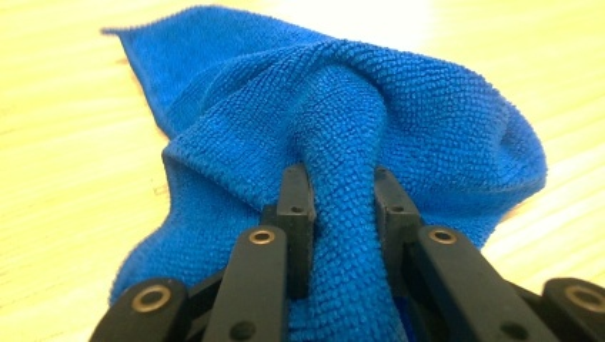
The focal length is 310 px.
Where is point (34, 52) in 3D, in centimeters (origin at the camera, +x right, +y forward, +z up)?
(-15.4, 17.7, 6.9)

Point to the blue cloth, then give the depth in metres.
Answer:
(343, 128), 0.093 metres

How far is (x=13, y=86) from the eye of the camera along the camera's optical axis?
0.163 m

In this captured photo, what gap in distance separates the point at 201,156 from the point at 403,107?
0.219 feet

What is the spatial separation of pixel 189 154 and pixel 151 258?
34mm

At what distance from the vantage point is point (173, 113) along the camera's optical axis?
13.7 centimetres

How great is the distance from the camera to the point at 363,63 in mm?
98

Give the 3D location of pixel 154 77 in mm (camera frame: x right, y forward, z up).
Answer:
(-75, 156, 47)

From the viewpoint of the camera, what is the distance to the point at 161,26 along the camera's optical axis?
0.556ft

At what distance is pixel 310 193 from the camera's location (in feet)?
0.283

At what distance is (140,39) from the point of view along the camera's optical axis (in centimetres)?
16.8

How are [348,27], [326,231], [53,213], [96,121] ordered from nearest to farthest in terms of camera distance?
[326,231], [53,213], [96,121], [348,27]

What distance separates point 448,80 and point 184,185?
0.305 ft

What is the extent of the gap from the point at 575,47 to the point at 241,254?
0.221 metres

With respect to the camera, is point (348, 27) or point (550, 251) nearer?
point (550, 251)

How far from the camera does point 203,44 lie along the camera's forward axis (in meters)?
0.164

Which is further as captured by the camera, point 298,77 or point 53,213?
point 53,213

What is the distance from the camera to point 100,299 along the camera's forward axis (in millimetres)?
110
